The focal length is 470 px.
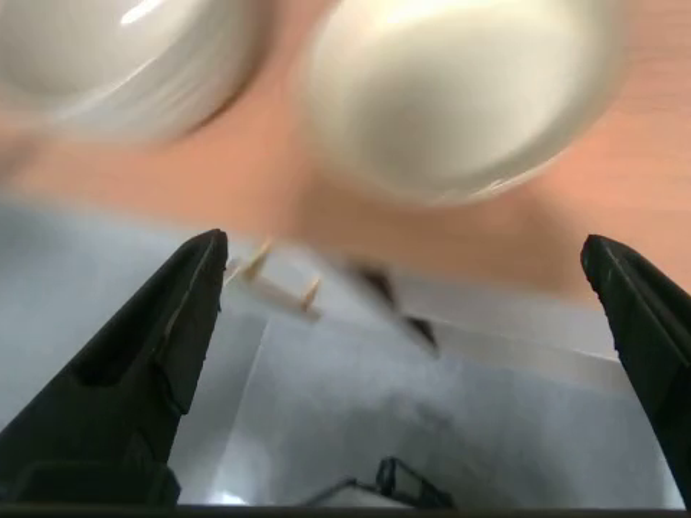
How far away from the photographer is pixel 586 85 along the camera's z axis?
198 millimetres

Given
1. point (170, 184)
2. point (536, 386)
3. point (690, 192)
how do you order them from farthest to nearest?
point (536, 386) → point (170, 184) → point (690, 192)

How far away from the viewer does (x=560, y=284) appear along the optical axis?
0.183 m

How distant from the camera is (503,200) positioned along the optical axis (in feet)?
0.678

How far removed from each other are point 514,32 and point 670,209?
0.365 feet

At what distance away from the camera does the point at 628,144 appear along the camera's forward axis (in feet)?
0.647

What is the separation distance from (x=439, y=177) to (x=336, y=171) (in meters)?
0.053

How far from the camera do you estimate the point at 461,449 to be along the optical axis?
85.9 centimetres

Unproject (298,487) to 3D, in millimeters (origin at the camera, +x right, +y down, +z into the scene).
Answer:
(-95, 474, 984)

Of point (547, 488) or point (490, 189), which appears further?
point (547, 488)

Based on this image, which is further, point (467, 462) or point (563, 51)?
point (467, 462)

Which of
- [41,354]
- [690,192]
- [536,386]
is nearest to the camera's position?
[690,192]

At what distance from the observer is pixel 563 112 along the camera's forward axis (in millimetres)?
205

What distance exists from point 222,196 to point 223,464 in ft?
3.153

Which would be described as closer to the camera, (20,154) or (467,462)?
(20,154)

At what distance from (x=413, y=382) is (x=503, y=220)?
771mm

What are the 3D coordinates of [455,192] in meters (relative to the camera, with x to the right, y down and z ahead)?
(0.050, -0.030, 0.211)

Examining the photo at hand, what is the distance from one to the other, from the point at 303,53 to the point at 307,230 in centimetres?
12.1

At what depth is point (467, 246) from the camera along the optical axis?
0.668 feet

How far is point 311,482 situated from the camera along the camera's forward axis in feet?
3.198

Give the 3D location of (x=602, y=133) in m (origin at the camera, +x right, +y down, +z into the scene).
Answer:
(0.115, -0.056, 0.203)

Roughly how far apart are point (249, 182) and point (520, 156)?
0.140 meters

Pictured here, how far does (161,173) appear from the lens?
28.5cm
